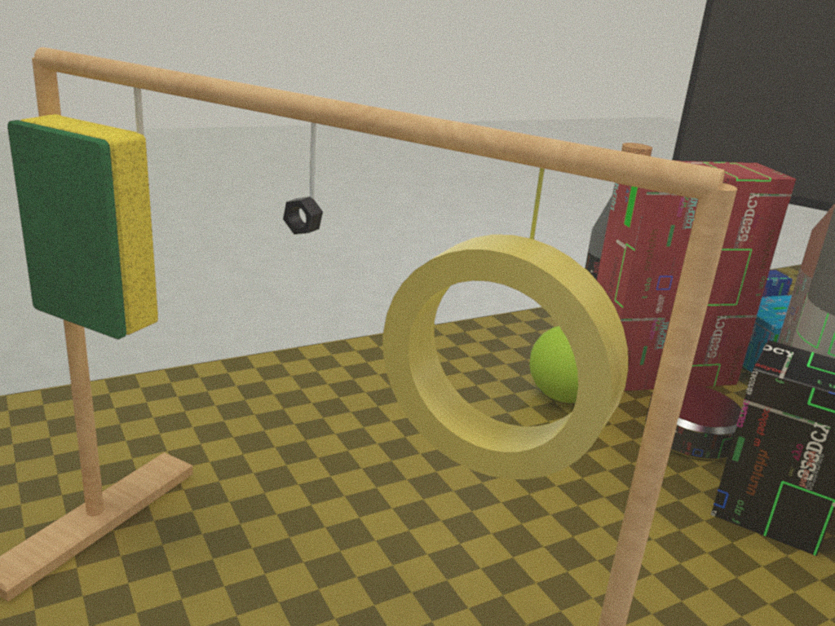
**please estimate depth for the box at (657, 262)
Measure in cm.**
Around 73.6 centimeters.

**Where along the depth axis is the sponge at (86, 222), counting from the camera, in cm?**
Around 40.5 centimeters.

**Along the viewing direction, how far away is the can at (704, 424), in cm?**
Around 67.8 centimeters.

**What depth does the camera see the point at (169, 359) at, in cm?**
Around 215.5 centimeters.

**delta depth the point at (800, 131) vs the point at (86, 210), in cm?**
Around 54.2 centimeters.

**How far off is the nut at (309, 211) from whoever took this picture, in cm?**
Around 35.7 centimeters.

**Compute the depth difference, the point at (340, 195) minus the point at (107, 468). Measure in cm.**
Around 314.8 centimeters.

